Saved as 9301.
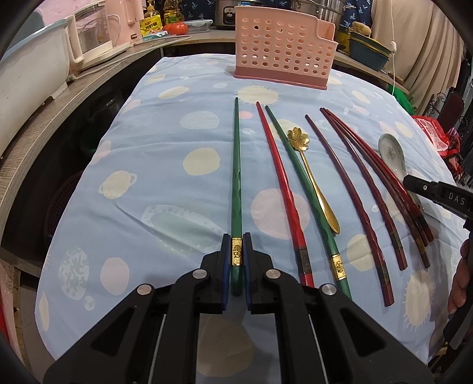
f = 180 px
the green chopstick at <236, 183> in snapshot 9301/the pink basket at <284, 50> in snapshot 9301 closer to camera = green chopstick
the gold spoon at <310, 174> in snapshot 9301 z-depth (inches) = 6.4
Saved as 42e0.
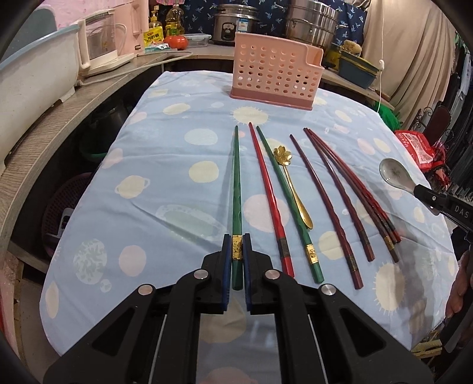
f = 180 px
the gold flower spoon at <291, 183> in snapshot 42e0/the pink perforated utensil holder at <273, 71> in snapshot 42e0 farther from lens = pink perforated utensil holder
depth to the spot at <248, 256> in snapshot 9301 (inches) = 3.7
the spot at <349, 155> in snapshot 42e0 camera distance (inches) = 10.5
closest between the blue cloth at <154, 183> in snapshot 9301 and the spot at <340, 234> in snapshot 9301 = spot at <340, 234> in snapshot 9301
